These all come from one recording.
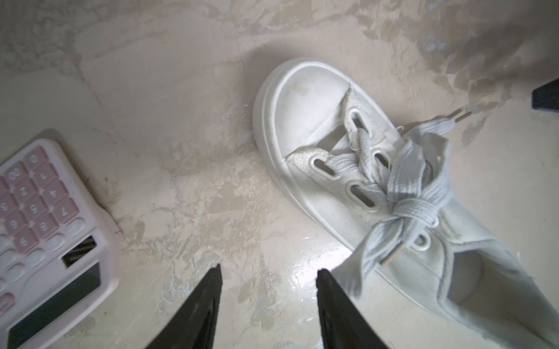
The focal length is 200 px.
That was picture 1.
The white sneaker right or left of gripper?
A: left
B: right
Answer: B
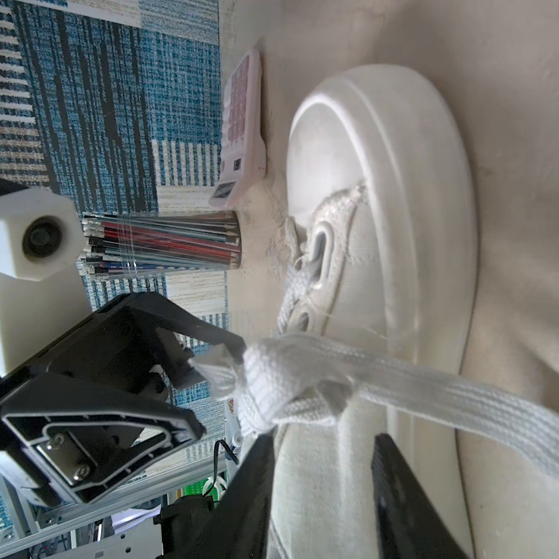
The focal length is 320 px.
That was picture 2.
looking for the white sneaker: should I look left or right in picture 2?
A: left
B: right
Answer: B
